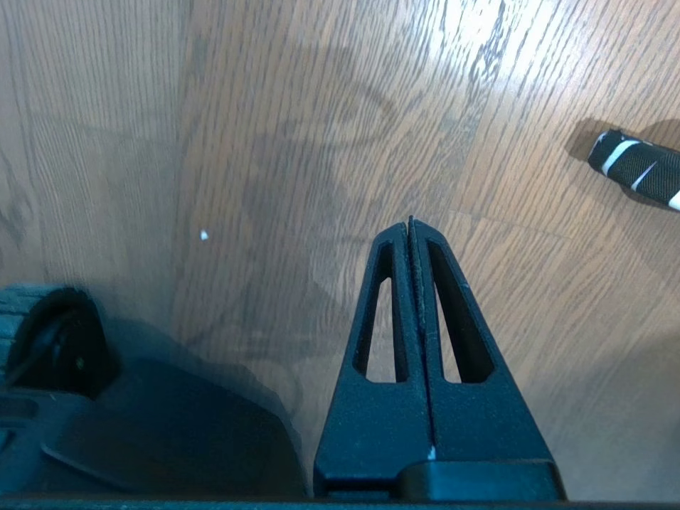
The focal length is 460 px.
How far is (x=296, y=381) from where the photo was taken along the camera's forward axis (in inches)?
21.13

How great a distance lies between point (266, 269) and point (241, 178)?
3.82 inches

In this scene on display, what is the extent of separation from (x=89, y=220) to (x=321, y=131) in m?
0.249

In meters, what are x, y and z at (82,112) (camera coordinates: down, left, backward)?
(-0.125, 0.224, -0.410)

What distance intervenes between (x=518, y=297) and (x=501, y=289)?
0.022 m

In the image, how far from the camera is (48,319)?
1.474 feet

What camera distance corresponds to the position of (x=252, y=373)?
0.536 metres

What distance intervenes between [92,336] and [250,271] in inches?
7.54

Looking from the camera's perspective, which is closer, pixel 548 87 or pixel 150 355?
pixel 548 87

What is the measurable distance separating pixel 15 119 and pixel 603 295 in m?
0.581

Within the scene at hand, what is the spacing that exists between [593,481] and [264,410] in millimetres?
441

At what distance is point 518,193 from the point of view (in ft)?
1.334

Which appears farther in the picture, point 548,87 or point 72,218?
point 72,218

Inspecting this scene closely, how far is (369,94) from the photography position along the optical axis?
0.380 metres

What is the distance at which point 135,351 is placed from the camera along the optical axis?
537mm

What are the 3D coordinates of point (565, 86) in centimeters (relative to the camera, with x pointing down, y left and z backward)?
(-13.9, -18.6, -36.1)

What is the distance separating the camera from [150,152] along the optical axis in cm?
42.1

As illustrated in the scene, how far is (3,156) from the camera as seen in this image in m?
0.437

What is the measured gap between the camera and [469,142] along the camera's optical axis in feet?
1.280

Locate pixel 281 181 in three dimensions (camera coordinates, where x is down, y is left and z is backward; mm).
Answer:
(-67, 54, -423)

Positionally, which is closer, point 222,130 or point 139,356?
point 222,130
